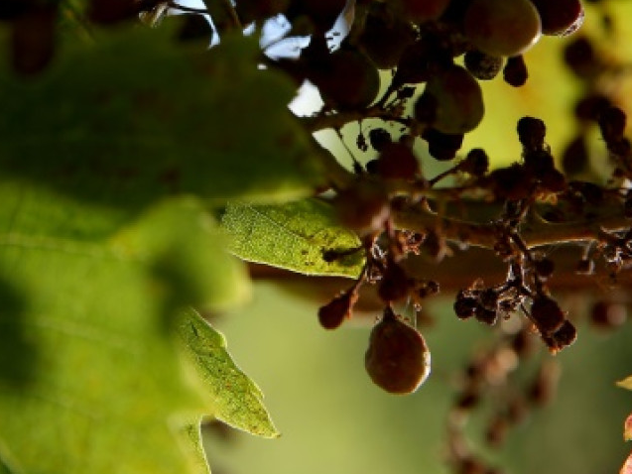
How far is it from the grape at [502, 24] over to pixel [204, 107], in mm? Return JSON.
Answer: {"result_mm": 50}
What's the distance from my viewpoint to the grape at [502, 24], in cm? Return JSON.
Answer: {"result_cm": 31}
